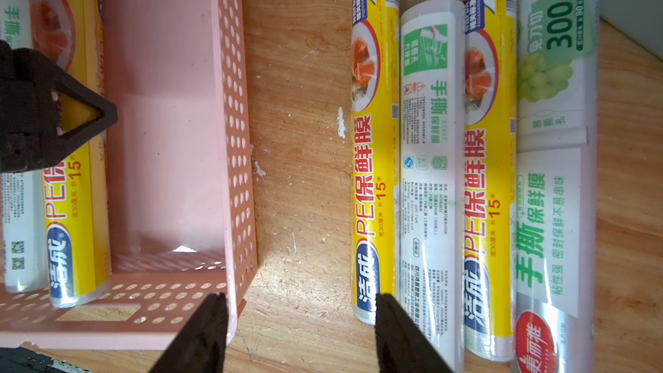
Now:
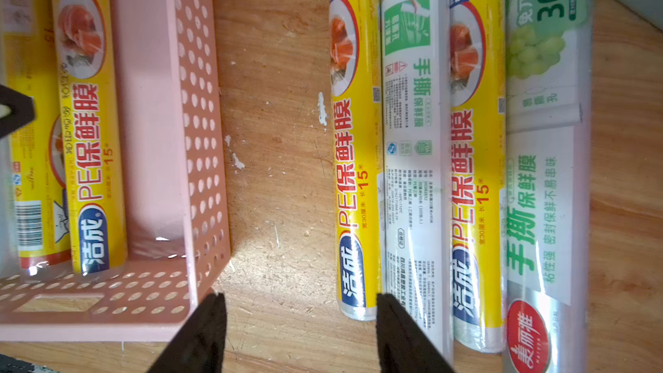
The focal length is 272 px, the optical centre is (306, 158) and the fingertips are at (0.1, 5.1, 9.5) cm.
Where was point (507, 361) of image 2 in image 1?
[515, 371]
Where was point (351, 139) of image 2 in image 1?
[370, 152]
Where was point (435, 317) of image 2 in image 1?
[447, 325]
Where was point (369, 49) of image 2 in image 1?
[389, 69]
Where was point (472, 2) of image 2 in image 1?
[486, 30]
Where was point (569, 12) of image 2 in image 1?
[576, 42]
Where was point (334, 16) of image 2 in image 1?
[357, 38]
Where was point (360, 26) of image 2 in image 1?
[382, 48]
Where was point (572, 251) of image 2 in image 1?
[579, 265]
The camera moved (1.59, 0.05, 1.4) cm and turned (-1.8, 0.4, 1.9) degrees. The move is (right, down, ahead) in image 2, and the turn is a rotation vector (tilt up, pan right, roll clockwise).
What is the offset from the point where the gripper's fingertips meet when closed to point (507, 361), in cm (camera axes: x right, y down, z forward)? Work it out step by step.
Match in image 1: (515, 371)
Lens distortion: small, but non-square pixels can throw off triangulation
Estimated depth ≈ 21.0 cm
Right of the camera ≈ 15.6 cm
Down from the camera ≈ 14.7 cm
Offset = (right, down, depth) − fingertips = (15.6, 14.7, 21.0) − (0.1, 5.1, 9.5) = (15.5, 9.6, 11.5) cm
Between the fingers? no
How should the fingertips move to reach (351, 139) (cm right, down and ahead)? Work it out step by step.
Match in image 1: (370, 152)
Lens distortion: small
Without the rotation = (370, 152) rotated by (1.8, -0.4, -1.9) degrees = (368, 141)
Parallax in x = 368 − 351 = 17 px
Pixels from centre = 368 − 306 = 62 px
Depth = (focal length × move right − pixels from centre × move ahead) / parallax = (272 × 1.59 − 62 × 1.4) / 17 = (432.48 − 86.8) / 17 = 345.68 / 17 = 20.3 cm
Right of the camera = (x − centre x) × depth / focal length = (351 − 306) × 20.3 / 272 = 3.4 cm
Down from the camera = (y − centre y) × depth / focal length = (139 − 158) × 20.3 / 272 = -1.4 cm
Offset = (right, down, depth) − fingertips = (3.4, -1.4, 20.3) − (0.1, 5.1, 9.5) = (3.3, -6.5, 10.8) cm
Between the fingers? no
